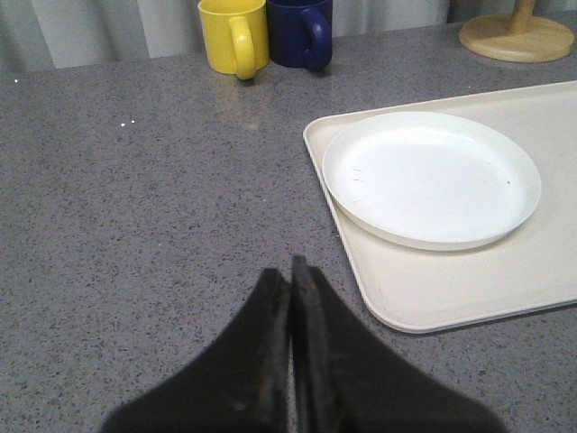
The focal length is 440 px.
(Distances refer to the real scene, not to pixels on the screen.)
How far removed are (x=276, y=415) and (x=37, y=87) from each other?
0.65 m

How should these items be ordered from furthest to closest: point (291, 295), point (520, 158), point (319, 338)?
1. point (520, 158)
2. point (291, 295)
3. point (319, 338)

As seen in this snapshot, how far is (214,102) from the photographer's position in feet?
1.77

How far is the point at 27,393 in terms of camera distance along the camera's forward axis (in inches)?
10.90

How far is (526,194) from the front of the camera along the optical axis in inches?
14.74

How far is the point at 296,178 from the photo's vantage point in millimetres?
422

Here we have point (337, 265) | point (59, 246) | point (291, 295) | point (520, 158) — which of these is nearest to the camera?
point (291, 295)

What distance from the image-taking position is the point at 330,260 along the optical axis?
0.34m

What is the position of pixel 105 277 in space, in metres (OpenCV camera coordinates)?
(-0.141, 0.062, 0.343)

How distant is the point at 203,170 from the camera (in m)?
0.44

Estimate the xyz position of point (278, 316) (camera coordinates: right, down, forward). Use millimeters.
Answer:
(-2, 25, 94)

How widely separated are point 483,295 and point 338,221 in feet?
0.39

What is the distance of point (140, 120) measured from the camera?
0.52 metres

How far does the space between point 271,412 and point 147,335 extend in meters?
0.27

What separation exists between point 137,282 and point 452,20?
619 millimetres

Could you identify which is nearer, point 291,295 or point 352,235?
point 291,295

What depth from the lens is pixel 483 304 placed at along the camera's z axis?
1.009ft

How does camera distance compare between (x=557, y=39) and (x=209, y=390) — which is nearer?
(x=209, y=390)

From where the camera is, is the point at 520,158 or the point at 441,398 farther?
the point at 520,158

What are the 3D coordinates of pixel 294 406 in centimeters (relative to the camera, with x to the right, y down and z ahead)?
(0.3, 11.4, 24.2)

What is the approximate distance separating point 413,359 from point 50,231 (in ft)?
1.02

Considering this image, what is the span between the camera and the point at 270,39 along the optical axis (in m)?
0.60

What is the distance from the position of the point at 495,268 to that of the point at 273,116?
0.941 ft
